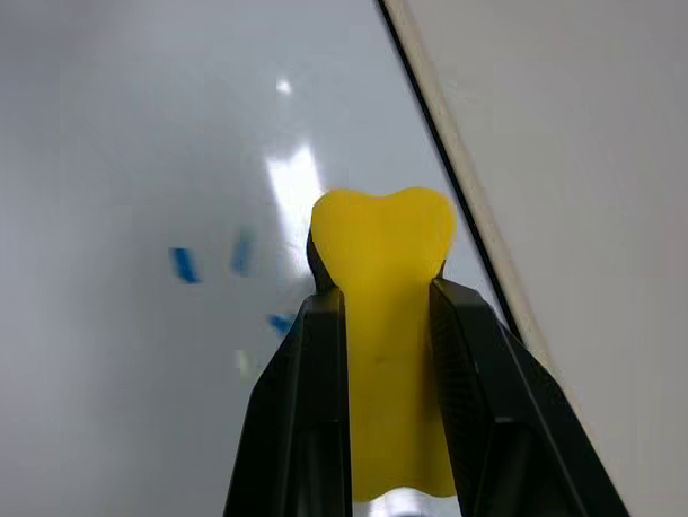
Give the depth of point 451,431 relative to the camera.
0.079 m
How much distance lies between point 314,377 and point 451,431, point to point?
0.030 m
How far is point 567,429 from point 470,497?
0.020 m
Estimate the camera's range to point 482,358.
0.068 m
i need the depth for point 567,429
0.061 m
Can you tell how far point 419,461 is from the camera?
0.092 m
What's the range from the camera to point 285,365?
0.072 m
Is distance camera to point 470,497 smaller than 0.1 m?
yes
